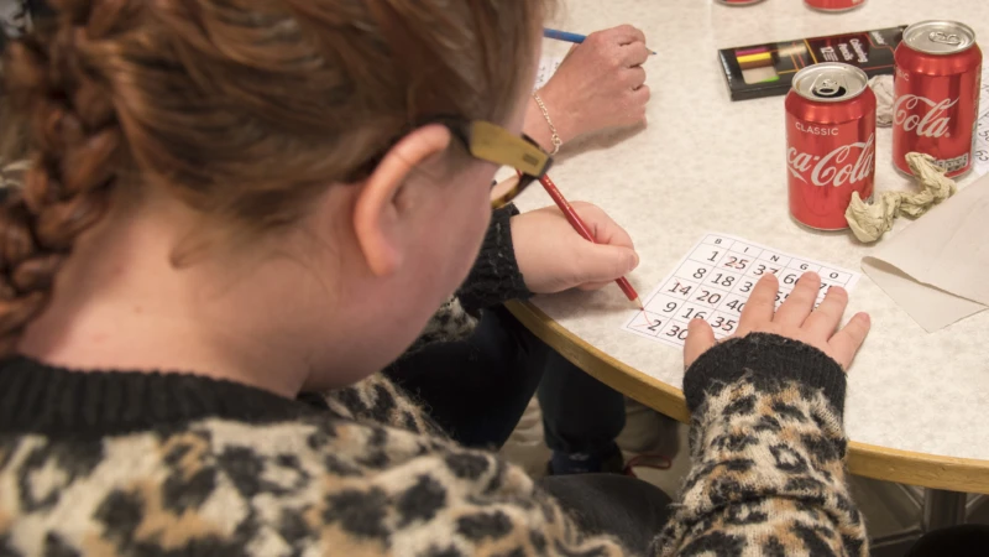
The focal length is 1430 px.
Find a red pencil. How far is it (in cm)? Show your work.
Location: (585, 233)
Opposite edges: (542, 177), (644, 310)
Size in the image = sqrt((644 - 542)^2 + (310 - 177)^2) = 168 px
Actual size: about 12.2 cm
Depth = focal length * actual size / size in the image = 1430 * 12.2 / 168 = 103.8 cm
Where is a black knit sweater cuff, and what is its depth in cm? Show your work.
Location: (764, 368)
Opposite edges: (687, 369), (843, 371)
Size in the image = sqrt((843 - 687)^2 + (371 - 369)^2) = 156 px
Actual size: about 10.1 cm
Depth = focal length * actual size / size in the image = 1430 * 10.1 / 156 = 92.6 cm
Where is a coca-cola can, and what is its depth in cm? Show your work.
Location: (828, 142)
Opposite edges: (823, 229), (835, 62)
Size in the image = sqrt((835 - 823)^2 + (229 - 62)^2) = 167 px
Actual size: about 11.6 cm
Depth = focal length * actual size / size in the image = 1430 * 11.6 / 167 = 99.3 cm
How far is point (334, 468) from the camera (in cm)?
74.1
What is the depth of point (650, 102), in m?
1.207
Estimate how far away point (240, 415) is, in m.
0.738
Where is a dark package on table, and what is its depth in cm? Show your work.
Location: (800, 55)
Opposite edges: (726, 74), (899, 42)
Size in the image = sqrt((899 - 726)^2 + (74 - 42)^2) = 176 px
Actual size: about 14.7 cm
Depth = focal length * actual size / size in the image = 1430 * 14.7 / 176 = 119.4 cm
